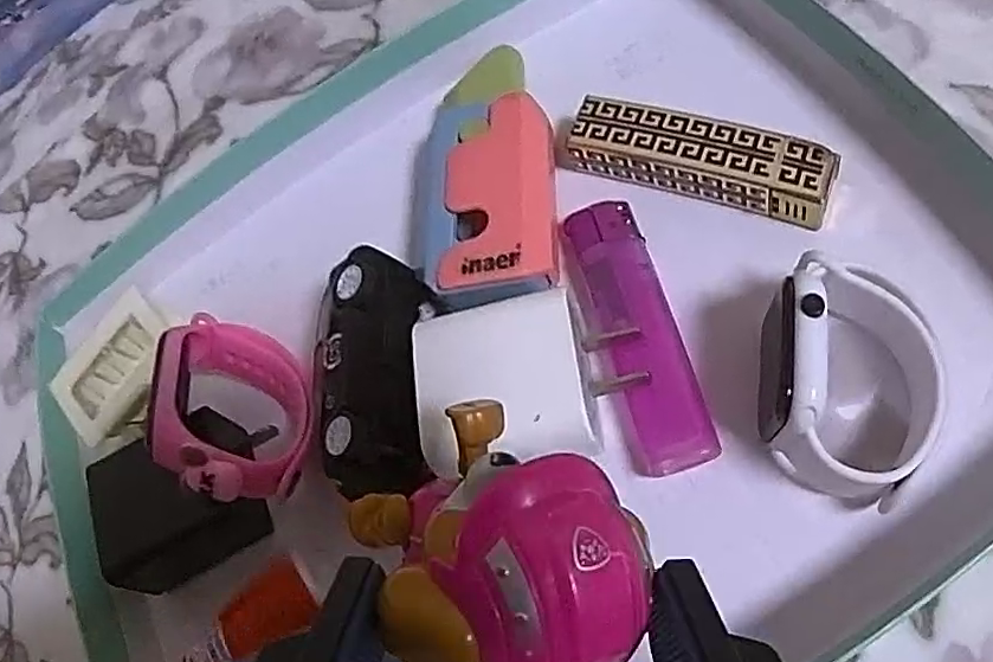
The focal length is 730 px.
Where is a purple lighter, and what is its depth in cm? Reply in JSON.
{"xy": [630, 322], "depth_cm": 19.0}
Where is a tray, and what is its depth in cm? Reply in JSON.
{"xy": [650, 6], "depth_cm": 24.2}
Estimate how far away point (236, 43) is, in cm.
31.2
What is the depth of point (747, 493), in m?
0.177
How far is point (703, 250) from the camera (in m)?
0.203
